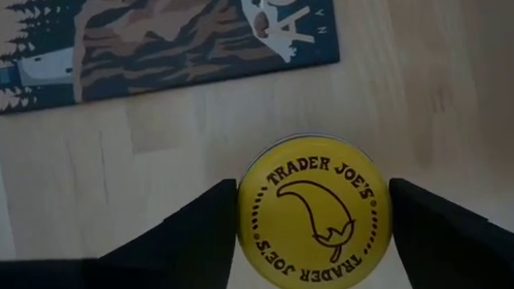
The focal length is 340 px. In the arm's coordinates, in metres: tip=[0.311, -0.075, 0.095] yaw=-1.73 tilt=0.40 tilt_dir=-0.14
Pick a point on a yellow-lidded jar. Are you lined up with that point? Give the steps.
Yellow-lidded jar: pixel (314, 214)
Where the gripper would land: (313, 192)
Gap right in the image ~ 0.000 m
Gap up in the image ~ -0.005 m
Image right, in the arm's axes = (cos(yaw), sin(yaw)) = (cos(-1.73), sin(-1.73)) = (-0.159, -0.987)
Image up, in the arm's axes = (-sin(yaw), cos(yaw)) = (0.987, -0.159)
Move = gap right * image right + gap up * image up = 0.000 * (-0.159, -0.987) + (-0.005) * (0.987, -0.159) = (-0.005, 0.001) m
Goal = tip + move = (0.311, -0.075) + (-0.005, 0.001) = (0.306, -0.074) m
Length of the move = sqrt((-0.005)**2 + 0.001**2) = 0.005 m
Lined up (within 0.02 m)? 0.005 < 0.02, so yes
